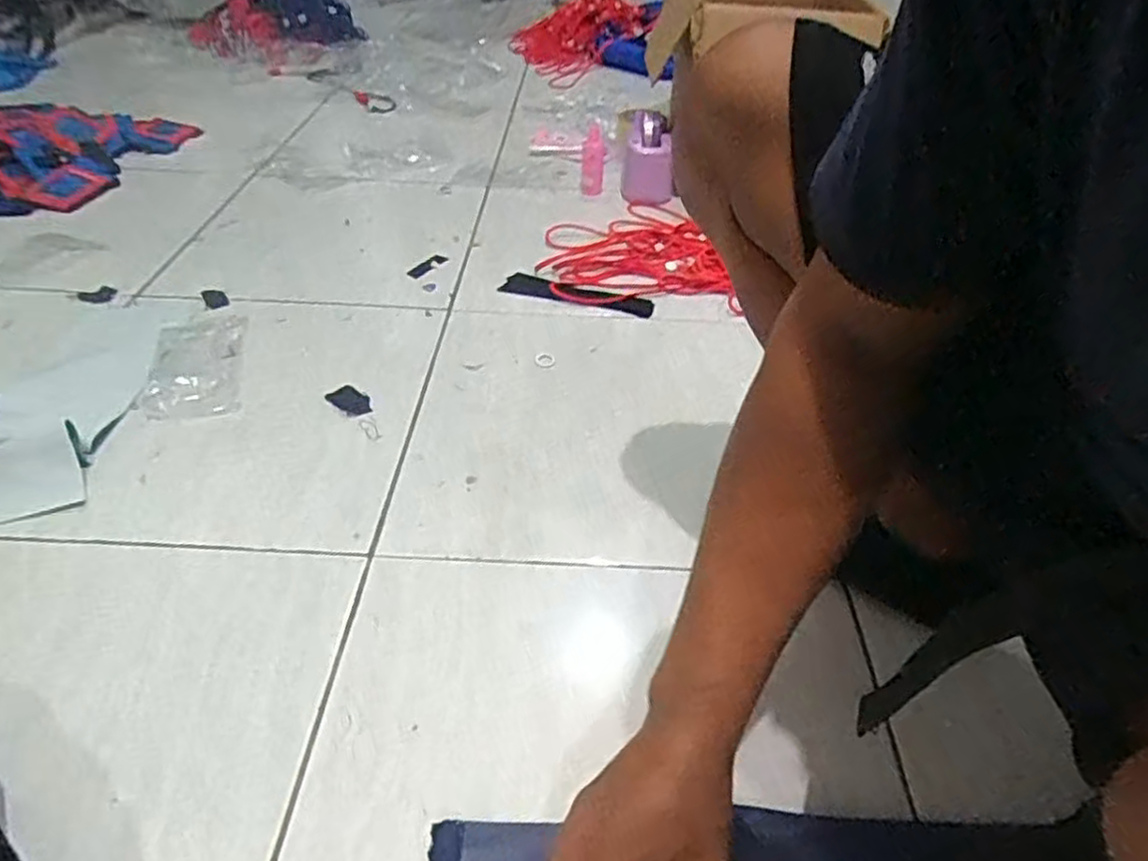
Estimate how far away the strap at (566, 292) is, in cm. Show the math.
Edges: (504, 281), (654, 308)
True span ≈ 20.1 cm
Span in the image = √((654 − 504)² + (308 − 281)²) = 152 px
Focal length ≈ 720 px
Distance = focal length × true span ÷ span in the image = 720 × 20.1 ÷ 152 = 95.2 cm
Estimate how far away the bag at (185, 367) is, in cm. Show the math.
Edges: (137, 401), (239, 401)
True span ≈ 11.3 cm
Span in the image = 239 − 137 = 102 px
Distance = focal length × true span ÷ span in the image = 720 × 11.3 ÷ 102 = 79.8 cm
